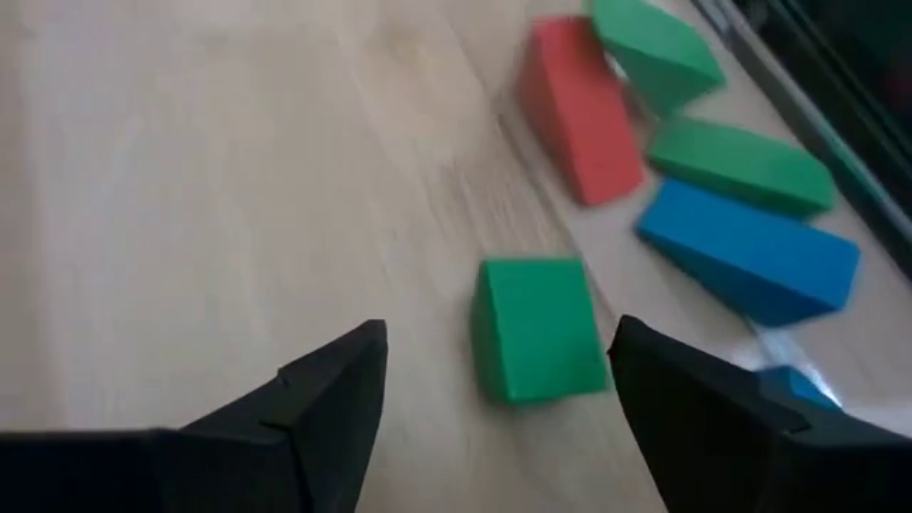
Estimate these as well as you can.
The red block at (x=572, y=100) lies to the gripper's right.
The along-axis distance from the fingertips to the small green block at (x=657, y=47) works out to eight centimetres.
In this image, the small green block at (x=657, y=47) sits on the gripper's right.
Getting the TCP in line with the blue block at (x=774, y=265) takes nine centimetres right and zero centimetres up.
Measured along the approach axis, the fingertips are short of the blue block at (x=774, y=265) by four centimetres.
